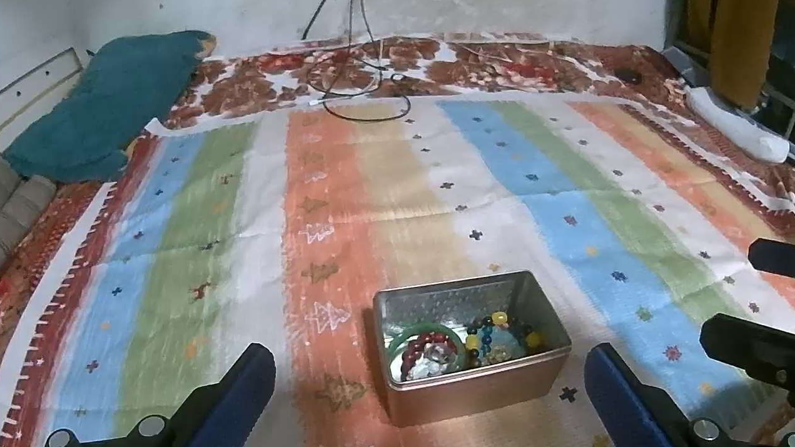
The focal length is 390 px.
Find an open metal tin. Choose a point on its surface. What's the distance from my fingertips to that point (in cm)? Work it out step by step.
Where the fingertips would meet: at (428, 342), depth: about 13.1 cm
Open metal tin: at (538, 383), depth: about 28.8 cm
Ahead = object depth - fingertip depth = 28.8 - 13.1 = 15.7 cm
Right of the fingertips: about 8.9 cm
Down from the fingertips: about 8.0 cm
Distance = sqrt(ahead^2 + right^2 + down^2) = sqrt(15.7^2 + 8.9^2 + 8.0^2) = 19.7 cm
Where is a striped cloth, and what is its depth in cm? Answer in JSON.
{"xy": [360, 180], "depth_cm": 55.6}
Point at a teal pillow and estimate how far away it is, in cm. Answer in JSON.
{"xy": [110, 111], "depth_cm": 58.1}
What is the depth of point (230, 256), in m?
0.415
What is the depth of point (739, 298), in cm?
39.4
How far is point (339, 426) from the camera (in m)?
0.271
